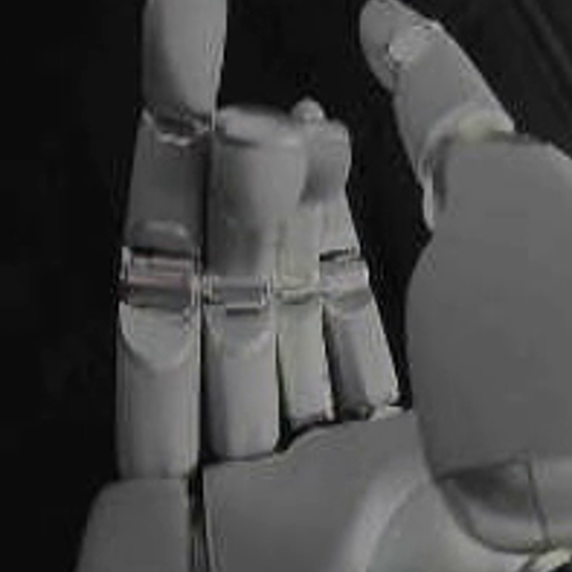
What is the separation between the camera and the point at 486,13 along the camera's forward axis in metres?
0.685

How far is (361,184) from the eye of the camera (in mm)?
594

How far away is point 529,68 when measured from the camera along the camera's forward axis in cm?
71.9

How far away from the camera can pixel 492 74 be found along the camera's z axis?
0.684m

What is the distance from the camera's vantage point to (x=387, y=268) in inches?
23.72

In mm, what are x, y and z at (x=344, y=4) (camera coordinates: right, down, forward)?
(84, -384, 595)

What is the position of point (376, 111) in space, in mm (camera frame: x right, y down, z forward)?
(144, -230, 609)

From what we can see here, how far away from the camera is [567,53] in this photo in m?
0.760

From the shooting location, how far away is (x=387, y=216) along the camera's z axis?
607mm

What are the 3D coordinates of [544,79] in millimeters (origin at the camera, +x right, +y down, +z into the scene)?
(602, -383, 731)

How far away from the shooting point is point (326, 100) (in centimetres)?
58.5

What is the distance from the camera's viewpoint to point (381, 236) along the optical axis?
1.974 feet
